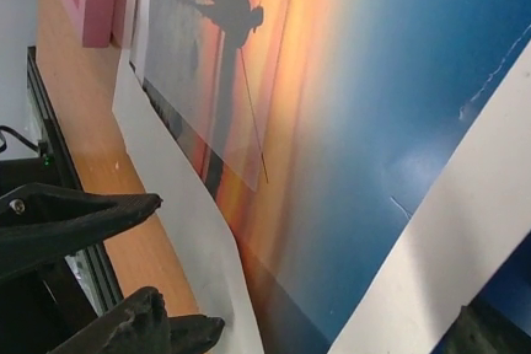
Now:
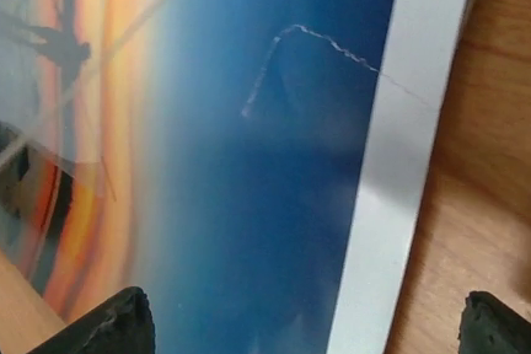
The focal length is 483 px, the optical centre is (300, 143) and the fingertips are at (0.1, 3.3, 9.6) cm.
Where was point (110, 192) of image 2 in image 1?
[264, 175]
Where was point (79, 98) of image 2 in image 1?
[242, 67]
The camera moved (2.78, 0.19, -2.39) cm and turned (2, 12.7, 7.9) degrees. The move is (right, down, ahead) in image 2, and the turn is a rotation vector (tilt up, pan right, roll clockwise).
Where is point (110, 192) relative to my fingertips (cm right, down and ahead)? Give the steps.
Match in image 1: (264, 175)
Lens distortion: small
With the camera's turn undone = (264, 175) rotated by (-2, -12.7, -7.9) degrees = (159, 206)
Shift in x = 159 − 110 = 49 px
Pixels from centre = 159 − 300 = -141 px
Depth = (focal length × move right − pixels from centre × move ahead) ÷ shift = (483 × 2.78 − (-141) × (-2.39)) ÷ 49 = (1342.74 − 336.99) ÷ 49 = 1005.75 ÷ 49 = 20.5 cm
Right of the camera = (x − centre x) × depth ÷ focal length = (110 − 300) × 20.5 ÷ 483 = -8.1 cm
Down from the camera = (y − centre y) × depth ÷ focal length = (192 − 143) × 20.5 ÷ 483 = 2.1 cm
From the fingertips = (right, down, depth) − fingertips = (-8.1, 2.1, 20.5) − (0.1, 3.3, 9.6) = (-8.2, -1.2, 10.9) cm
Between the fingers? no
